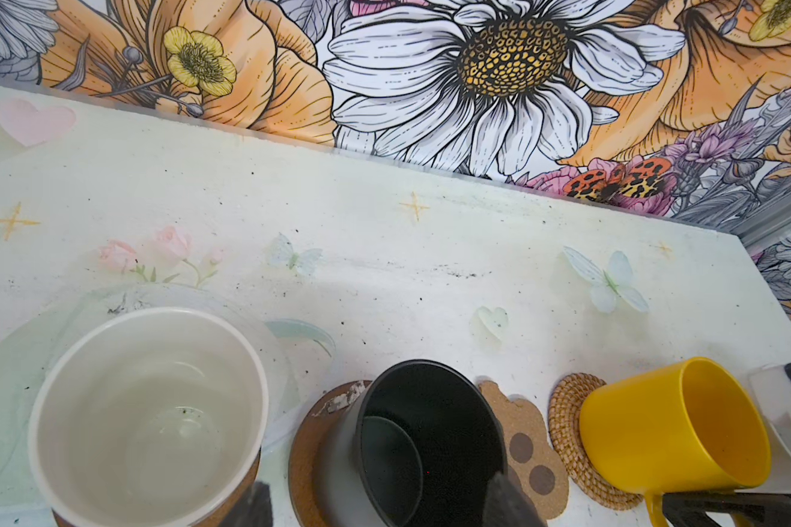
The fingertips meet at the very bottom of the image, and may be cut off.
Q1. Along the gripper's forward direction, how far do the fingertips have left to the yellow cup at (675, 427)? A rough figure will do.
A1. about 0.13m

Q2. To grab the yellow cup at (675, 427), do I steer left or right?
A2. right

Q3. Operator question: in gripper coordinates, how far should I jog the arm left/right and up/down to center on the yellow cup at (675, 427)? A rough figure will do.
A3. right by 0.20m / down by 0.11m

